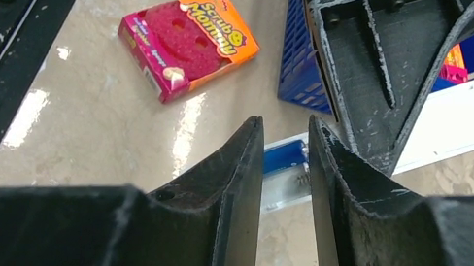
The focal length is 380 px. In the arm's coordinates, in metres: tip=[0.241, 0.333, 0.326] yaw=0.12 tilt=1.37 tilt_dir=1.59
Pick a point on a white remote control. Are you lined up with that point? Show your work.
White remote control: pixel (457, 120)
Spot straight below the gripper: (147, 216)
Gap right in the picture ≈ 0.074 m
Gap up in the picture ≈ 0.008 m
Picture right, in the arm's axes = (cos(yaw), sin(yaw)) = (cos(0.12), sin(0.12)) = (0.993, 0.120)
Picture up, in the arm's axes = (-sin(yaw), cos(yaw)) = (-0.120, 0.993)
Move = gap right * picture right + gap up * picture up = 0.074 * (0.993, 0.120) + 0.008 * (-0.120, 0.993) = (0.073, 0.017) m
Goal = tip + move = (0.241, 0.333) + (0.073, 0.017) = (0.314, 0.350) m
Distance to move = sqrt(0.073^2 + 0.017^2) = 0.075 m
Lined up (within 0.02 m)? 0.075 >= 0.02, so no
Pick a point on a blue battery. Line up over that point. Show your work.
Blue battery: pixel (286, 154)
Spot straight below the gripper: (147, 216)
Gap right in the picture ≈ 0.010 m
Gap up in the picture ≈ -0.005 m (measured in the arm's xy plane; from this camera angle, the point appears above the landing spot)
Picture right, in the arm's axes = (cos(yaw), sin(yaw)) = (cos(0.12), sin(0.12)) = (0.993, 0.120)
Picture up, in the arm's axes = (-sin(yaw), cos(yaw)) = (-0.120, 0.993)
Move = gap right * picture right + gap up * picture up = 0.010 * (0.993, 0.120) + (-0.005) * (-0.120, 0.993) = (0.011, -0.004) m
Goal = tip + move = (0.241, 0.333) + (0.011, -0.004) = (0.252, 0.329) m
Distance to move = sqrt(0.011^2 + (-0.004)^2) = 0.012 m
Lined up already (within 0.02 m)? 0.012 < 0.02, so yes
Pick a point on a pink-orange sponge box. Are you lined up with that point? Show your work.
Pink-orange sponge box: pixel (189, 39)
Spot straight below the gripper: (147, 216)
Gap right in the picture ≈ 0.009 m
Gap up in the picture ≈ 0.197 m
Picture right, in the arm's axes = (cos(yaw), sin(yaw)) = (cos(0.12), sin(0.12)) = (0.993, 0.120)
Picture up, in the arm's axes = (-sin(yaw), cos(yaw)) = (-0.120, 0.993)
Move = gap right * picture right + gap up * picture up = 0.009 * (0.993, 0.120) + 0.197 * (-0.120, 0.993) = (-0.015, 0.197) m
Goal = tip + move = (0.241, 0.333) + (-0.015, 0.197) = (0.226, 0.530) m
Distance to move = sqrt((-0.015)^2 + 0.197^2) = 0.198 m
Lined up (within 0.02 m)? 0.198 >= 0.02, so no
